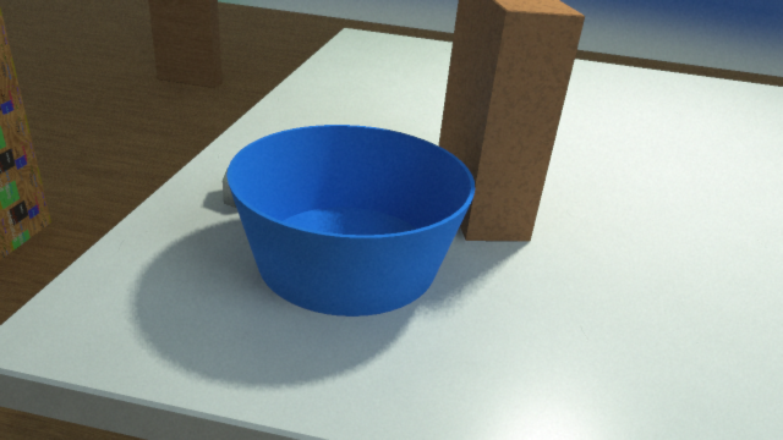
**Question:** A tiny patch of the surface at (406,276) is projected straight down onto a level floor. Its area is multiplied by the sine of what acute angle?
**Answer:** ~14 deg

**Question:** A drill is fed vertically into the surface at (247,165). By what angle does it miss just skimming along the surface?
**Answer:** ~13 deg

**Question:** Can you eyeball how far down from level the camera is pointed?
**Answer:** ~31 deg

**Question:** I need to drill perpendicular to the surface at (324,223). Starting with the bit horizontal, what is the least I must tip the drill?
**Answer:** ~90 deg

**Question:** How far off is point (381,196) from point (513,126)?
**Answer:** ~115 millimeters

